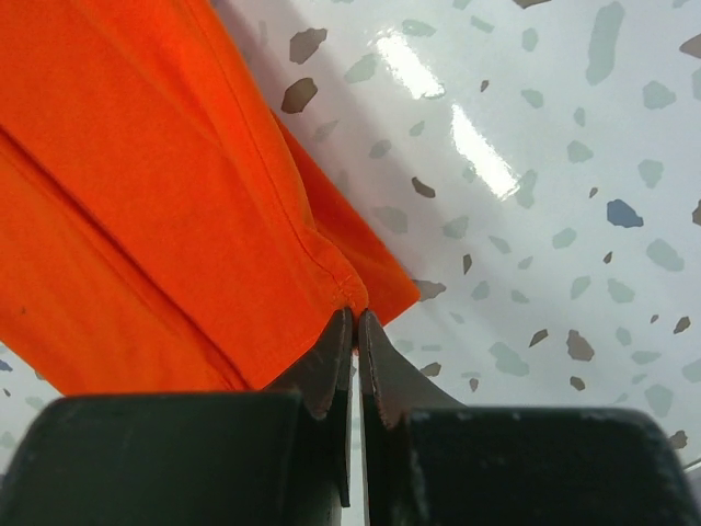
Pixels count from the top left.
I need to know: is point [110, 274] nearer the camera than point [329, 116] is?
no

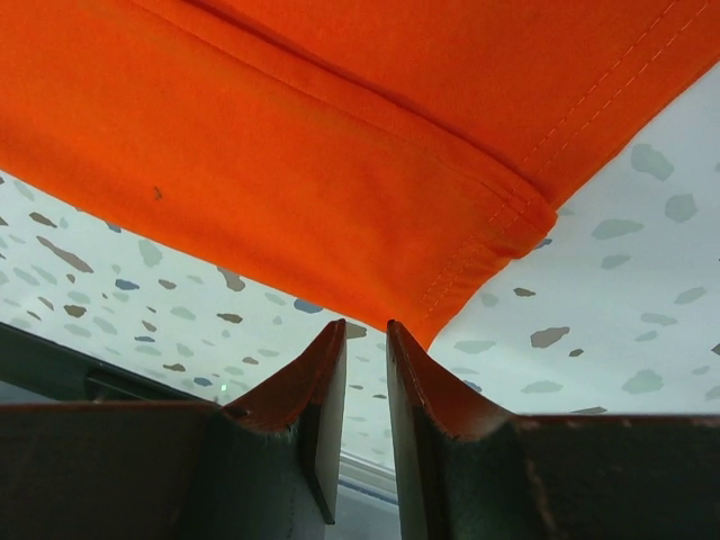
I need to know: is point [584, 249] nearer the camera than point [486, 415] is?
no

